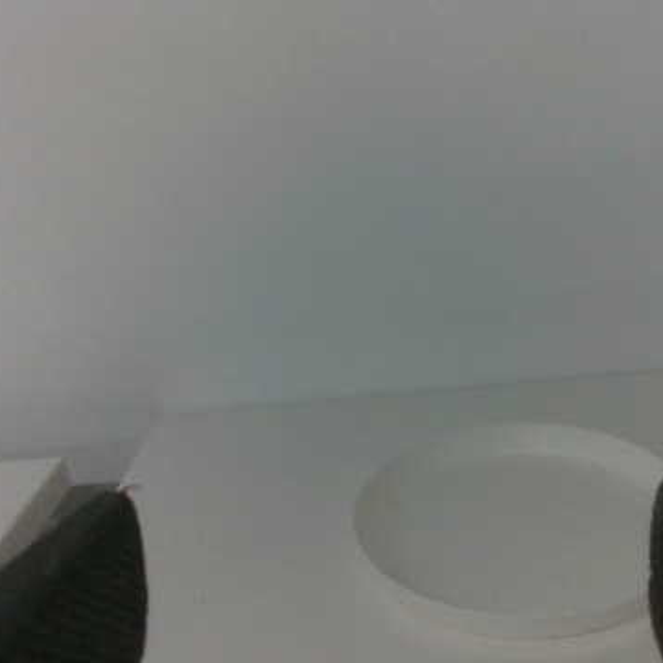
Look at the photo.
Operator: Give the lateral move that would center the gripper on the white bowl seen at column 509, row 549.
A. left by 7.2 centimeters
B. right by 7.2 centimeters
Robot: B
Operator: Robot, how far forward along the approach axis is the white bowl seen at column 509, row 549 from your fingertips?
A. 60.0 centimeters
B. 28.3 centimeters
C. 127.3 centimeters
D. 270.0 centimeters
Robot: B
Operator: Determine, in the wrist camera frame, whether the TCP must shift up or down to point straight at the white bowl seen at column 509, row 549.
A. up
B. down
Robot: B
